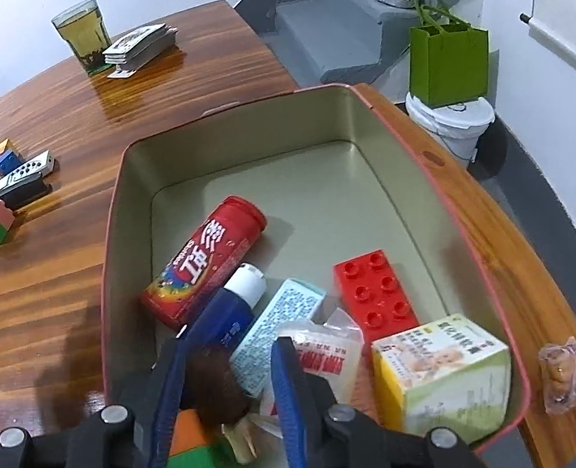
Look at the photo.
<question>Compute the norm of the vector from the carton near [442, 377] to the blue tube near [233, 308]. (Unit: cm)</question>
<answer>The distance is about 10.9 centimetres.</answer>
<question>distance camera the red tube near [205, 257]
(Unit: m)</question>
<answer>Around 0.195 metres.</answer>
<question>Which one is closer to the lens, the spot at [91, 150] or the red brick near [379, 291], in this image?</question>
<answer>That would be the red brick near [379, 291].</answer>
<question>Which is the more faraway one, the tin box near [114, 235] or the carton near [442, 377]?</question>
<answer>It would be the tin box.</answer>
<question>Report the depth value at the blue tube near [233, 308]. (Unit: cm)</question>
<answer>The depth is 17.7 centimetres.</answer>
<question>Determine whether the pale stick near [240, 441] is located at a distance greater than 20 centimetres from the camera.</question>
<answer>nope</answer>
